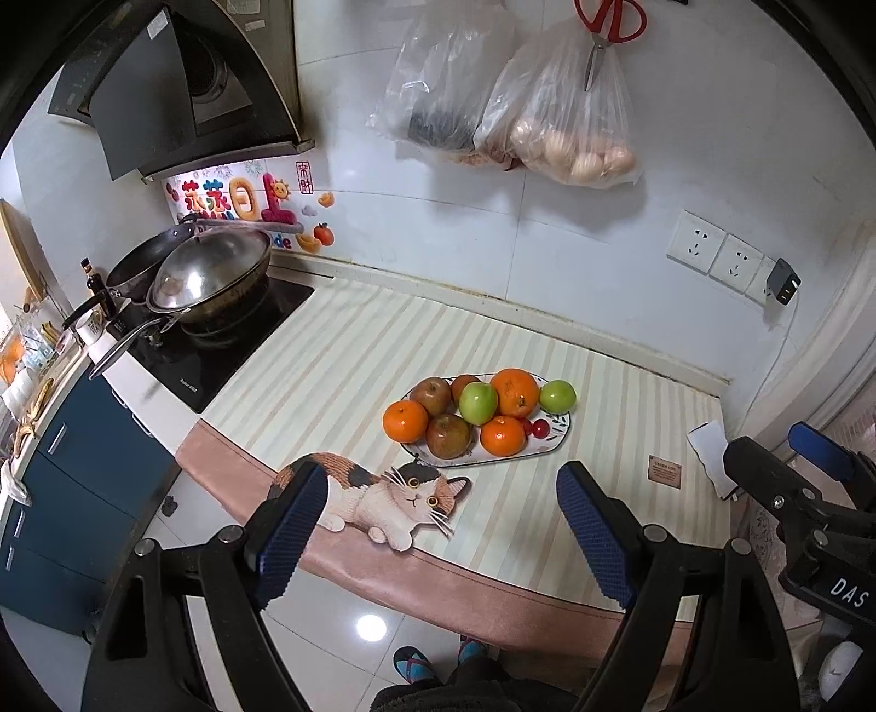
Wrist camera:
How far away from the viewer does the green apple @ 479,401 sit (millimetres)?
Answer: 456 mm
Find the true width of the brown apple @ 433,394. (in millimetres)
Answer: 55 mm
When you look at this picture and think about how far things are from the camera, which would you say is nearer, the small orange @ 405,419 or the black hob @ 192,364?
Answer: the small orange
